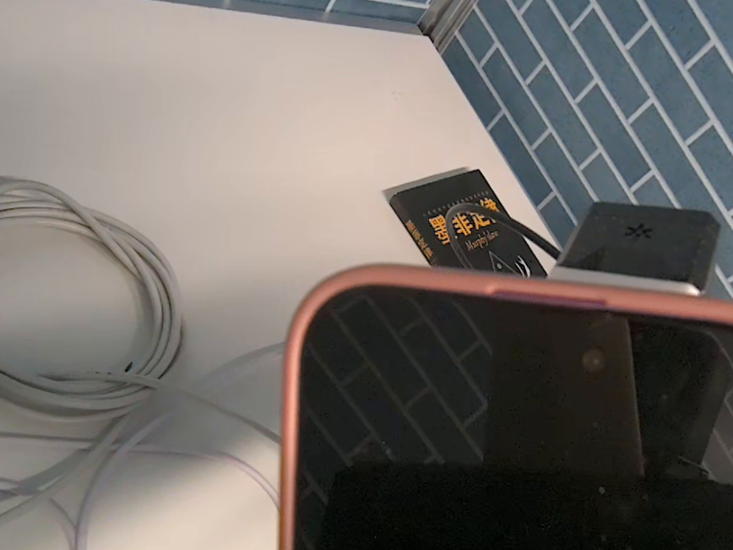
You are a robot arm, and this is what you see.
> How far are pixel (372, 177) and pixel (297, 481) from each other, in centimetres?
48.0 centimetres
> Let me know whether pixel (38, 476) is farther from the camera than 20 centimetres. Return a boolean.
True
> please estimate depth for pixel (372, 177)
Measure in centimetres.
54.8 centimetres
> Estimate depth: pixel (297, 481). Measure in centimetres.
8.1 centimetres
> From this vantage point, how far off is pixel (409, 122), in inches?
24.8 inches
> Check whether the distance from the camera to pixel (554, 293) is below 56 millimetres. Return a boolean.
False
